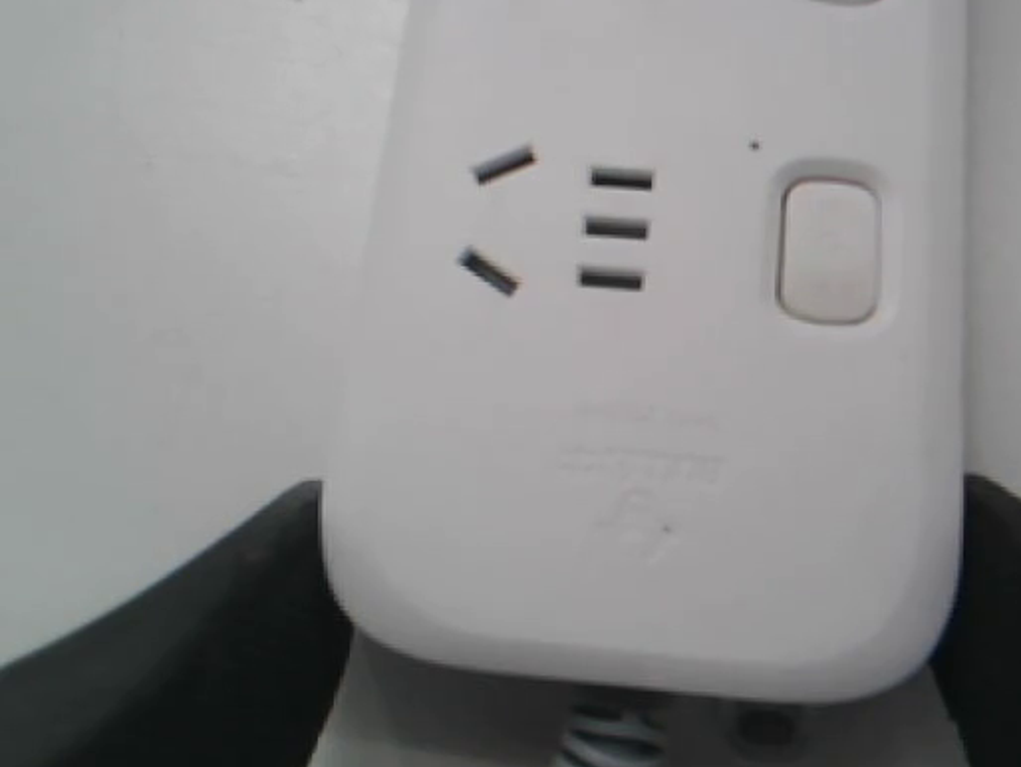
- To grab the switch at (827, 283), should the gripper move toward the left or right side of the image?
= right
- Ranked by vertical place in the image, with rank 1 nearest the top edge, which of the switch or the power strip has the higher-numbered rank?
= the power strip
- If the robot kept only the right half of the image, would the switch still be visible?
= yes
